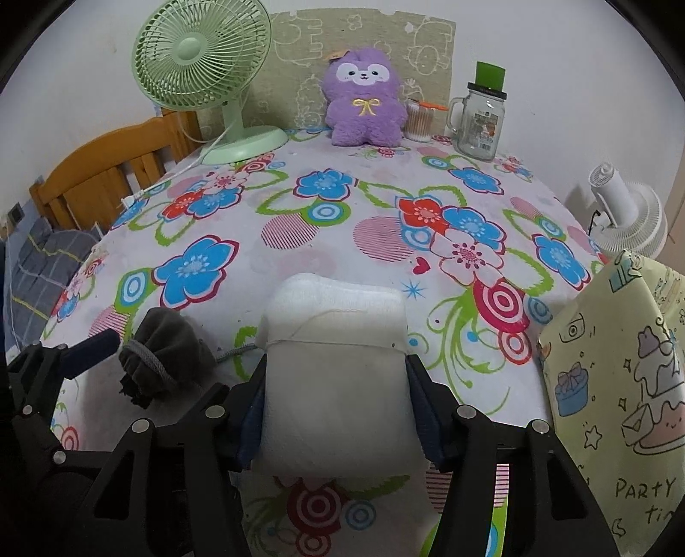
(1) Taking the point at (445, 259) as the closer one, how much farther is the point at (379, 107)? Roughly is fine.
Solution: Approximately 5 inches.
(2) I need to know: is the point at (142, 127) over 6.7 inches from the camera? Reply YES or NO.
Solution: YES.
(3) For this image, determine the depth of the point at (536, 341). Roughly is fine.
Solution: Approximately 6 inches.
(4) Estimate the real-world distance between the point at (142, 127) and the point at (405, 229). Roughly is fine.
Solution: Approximately 26 inches.
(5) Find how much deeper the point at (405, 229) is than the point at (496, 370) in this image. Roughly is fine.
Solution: Approximately 4 inches.
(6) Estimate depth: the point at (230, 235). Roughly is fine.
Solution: Approximately 9 inches.
